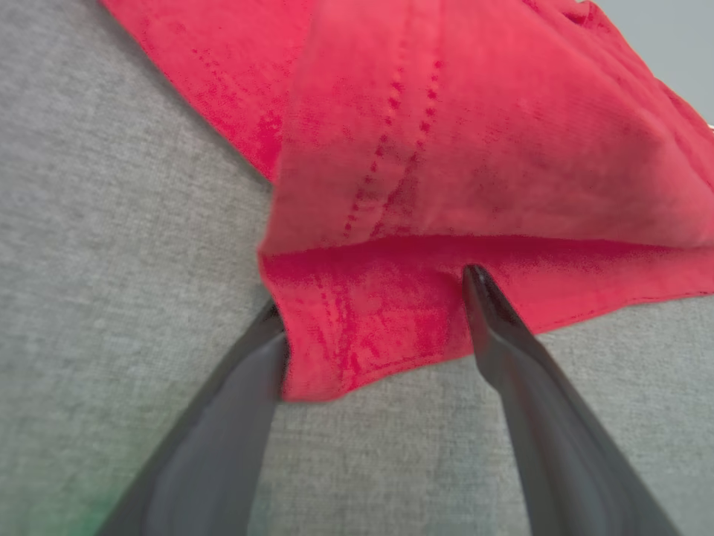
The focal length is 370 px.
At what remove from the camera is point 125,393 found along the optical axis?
0.234 feet

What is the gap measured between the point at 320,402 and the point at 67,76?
97 mm

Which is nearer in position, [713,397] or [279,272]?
[279,272]

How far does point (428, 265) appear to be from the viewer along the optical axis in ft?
0.345

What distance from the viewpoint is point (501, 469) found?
9.5cm

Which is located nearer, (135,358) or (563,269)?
(135,358)

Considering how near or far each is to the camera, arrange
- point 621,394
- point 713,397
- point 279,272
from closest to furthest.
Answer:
point 279,272 < point 621,394 < point 713,397

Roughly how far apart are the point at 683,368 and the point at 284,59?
0.188m

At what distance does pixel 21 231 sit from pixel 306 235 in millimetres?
56

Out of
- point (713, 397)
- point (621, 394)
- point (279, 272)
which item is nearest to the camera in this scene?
point (279, 272)

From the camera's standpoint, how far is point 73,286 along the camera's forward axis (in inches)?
2.87

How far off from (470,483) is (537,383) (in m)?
0.041

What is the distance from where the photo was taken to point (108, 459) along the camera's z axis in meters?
0.068

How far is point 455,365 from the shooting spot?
0.098 m

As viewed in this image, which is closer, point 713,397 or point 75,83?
point 75,83

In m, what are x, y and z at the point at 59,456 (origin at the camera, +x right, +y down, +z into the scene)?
(-0.053, 0.034, 0.065)

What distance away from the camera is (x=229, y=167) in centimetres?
9.2

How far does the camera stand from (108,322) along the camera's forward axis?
73 mm

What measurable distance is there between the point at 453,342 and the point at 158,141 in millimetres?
91

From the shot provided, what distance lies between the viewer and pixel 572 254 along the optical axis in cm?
12.8

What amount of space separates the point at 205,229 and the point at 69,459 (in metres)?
0.050

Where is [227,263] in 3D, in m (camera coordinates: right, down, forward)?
(-0.030, -0.001, 0.085)

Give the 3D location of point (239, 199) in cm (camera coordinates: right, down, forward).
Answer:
(-2.9, -1.7, 9.1)
